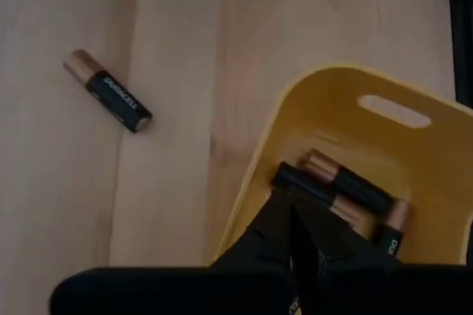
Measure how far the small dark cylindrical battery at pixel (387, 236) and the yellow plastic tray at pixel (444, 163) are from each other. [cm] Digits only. 4.6
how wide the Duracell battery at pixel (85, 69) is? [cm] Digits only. 1.3
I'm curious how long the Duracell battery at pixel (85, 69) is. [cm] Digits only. 5.2
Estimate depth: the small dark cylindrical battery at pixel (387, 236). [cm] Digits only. 15.5
